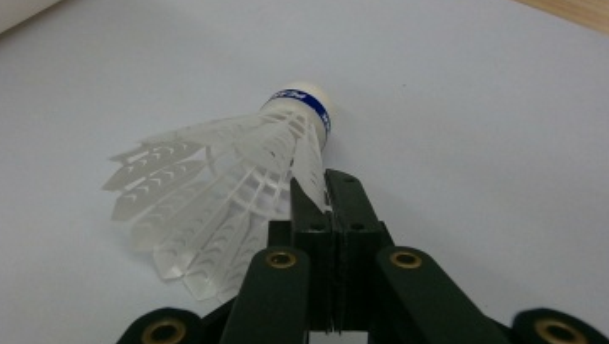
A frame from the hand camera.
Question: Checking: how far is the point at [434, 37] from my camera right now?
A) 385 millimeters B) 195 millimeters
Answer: B

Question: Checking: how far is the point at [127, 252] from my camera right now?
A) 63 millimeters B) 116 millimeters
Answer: B

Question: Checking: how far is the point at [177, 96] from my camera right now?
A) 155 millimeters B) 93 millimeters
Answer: A

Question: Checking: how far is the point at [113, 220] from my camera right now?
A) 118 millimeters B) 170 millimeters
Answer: A

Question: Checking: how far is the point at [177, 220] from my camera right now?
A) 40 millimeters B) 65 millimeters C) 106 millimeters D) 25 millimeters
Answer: C

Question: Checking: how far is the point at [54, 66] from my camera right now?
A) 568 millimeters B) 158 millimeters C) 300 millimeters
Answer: B

